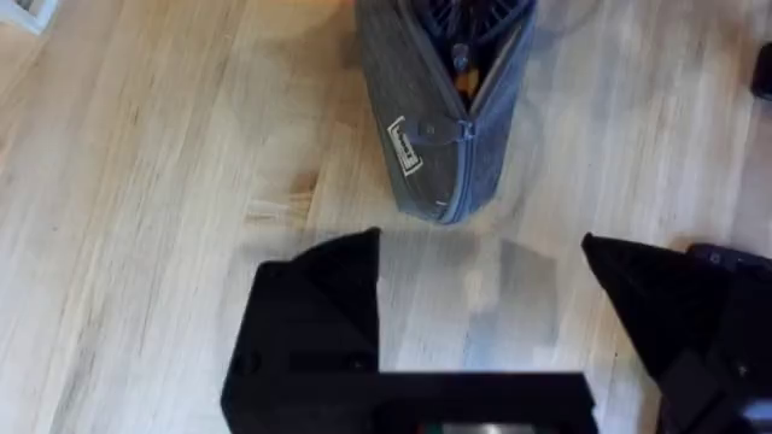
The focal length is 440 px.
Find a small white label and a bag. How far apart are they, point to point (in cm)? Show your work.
Small white label: pixel (411, 162), depth ≈ 29.6 cm
Bag: pixel (443, 134), depth ≈ 25.9 cm
Gap in the image plane ≈ 2.0 cm
Depth gap = 29.6 − 25.9 = 3.7 cm
Distance = √(gap in the image plane² + depth gap²) = √(2.0² + 3.7²) = 4.2 cm
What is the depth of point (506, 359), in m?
0.33
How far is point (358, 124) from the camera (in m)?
0.34
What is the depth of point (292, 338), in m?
0.13
